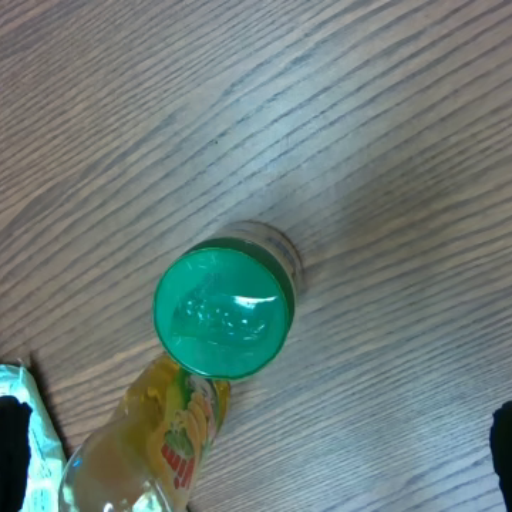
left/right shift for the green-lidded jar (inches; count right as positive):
-0.8
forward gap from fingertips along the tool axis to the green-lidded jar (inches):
4.4
